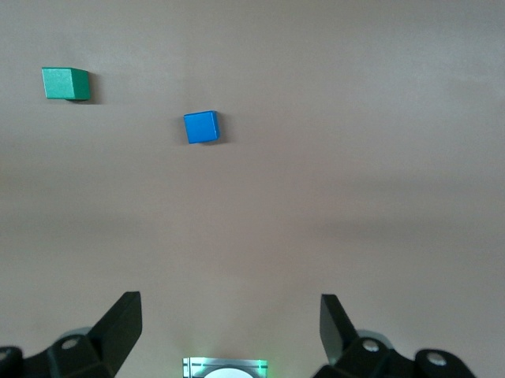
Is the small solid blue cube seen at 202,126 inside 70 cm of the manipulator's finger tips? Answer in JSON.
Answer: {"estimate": true}
